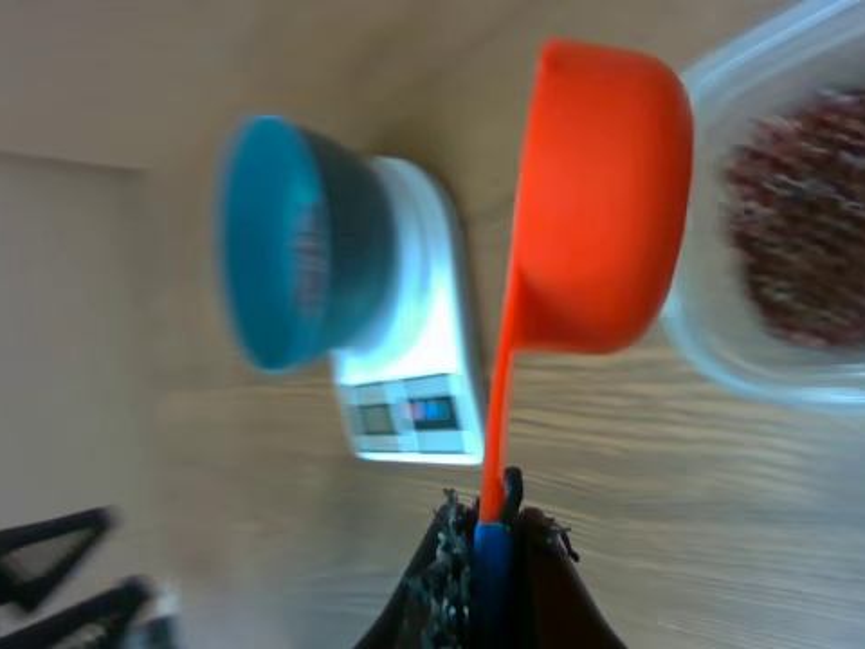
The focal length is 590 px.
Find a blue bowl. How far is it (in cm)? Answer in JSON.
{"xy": [336, 237], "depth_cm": 32.8}
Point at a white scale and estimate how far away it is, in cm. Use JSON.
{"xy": [408, 377], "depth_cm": 41.1}
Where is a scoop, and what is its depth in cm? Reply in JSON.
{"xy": [604, 186], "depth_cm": 9.3}
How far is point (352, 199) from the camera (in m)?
0.343
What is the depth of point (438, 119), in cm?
40.7
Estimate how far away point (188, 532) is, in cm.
89.8
